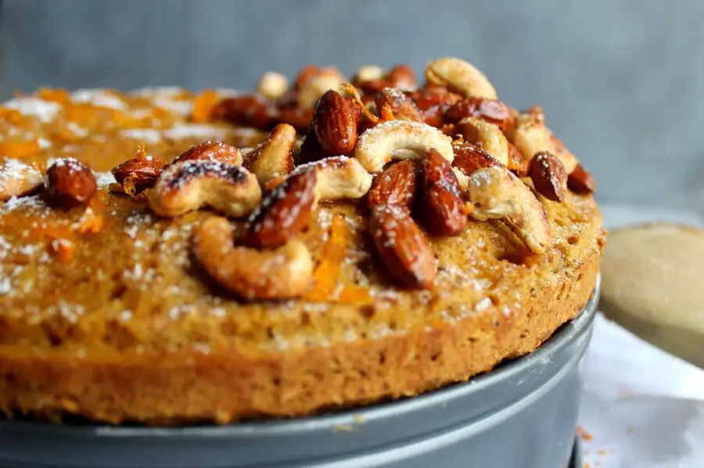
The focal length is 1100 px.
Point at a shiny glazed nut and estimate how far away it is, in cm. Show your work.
Location: (251, 263)
Opposite edges: (193, 244), (309, 282)
Size in pixels = √((309 - 193)² + (282 - 244)²) = 122 px
Actual size ≈ 2.7 cm
Distance = focal length × actual size / size in pixels = 1100 × 2.7 / 122 = 24.3 cm
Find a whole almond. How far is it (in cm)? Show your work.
Location: (442, 197)
Opposite edges: (432, 149), (450, 235)
Size in pixels = √((450 - 432)² + (235 - 149)²) = 88 px
Actual size ≈ 2.1 cm
Distance = focal length × actual size / size in pixels = 1100 × 2.1 / 88 = 26.2 cm
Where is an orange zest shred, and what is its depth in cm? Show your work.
Location: (330, 261)
Opposite edges: (317, 300), (344, 219)
Size in pixels = √((344 - 317)² + (300 - 219)²) = 85 px
Actual size ≈ 2.0 cm
Distance = focal length × actual size / size in pixels = 1100 × 2.0 / 85 = 25.9 cm
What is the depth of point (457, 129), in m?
0.304
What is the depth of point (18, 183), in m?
0.270
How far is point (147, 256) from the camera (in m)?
0.251
